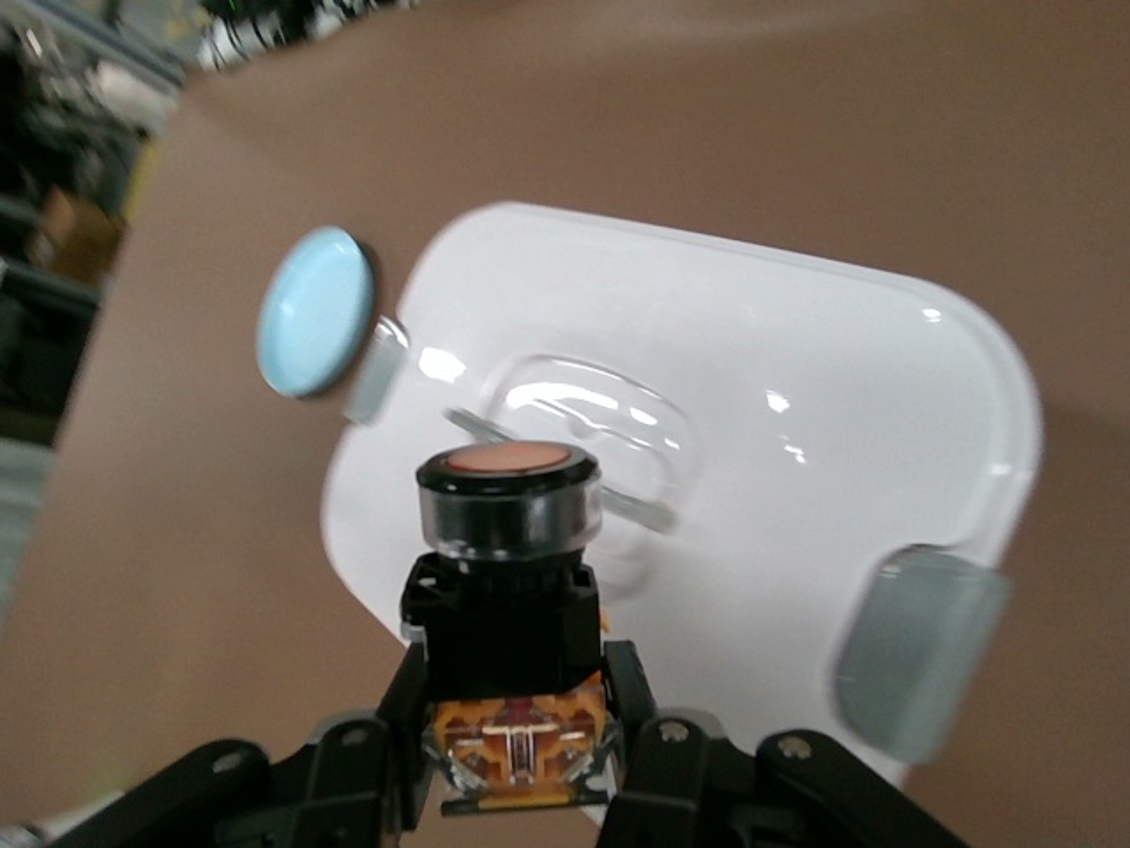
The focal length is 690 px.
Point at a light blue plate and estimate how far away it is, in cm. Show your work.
Pixel: (315, 313)
Endpoints: (279, 391), (351, 237)
Size in pixels = sqrt((351 - 279)^2 + (391 - 237)^2) = 170 px
True size: about 17.9 cm
Depth = focal length * true size / size in pixels = 690 * 17.9 / 170 = 72.7 cm
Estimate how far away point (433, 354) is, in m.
0.38
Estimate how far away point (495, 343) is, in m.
0.36
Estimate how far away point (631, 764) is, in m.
0.11
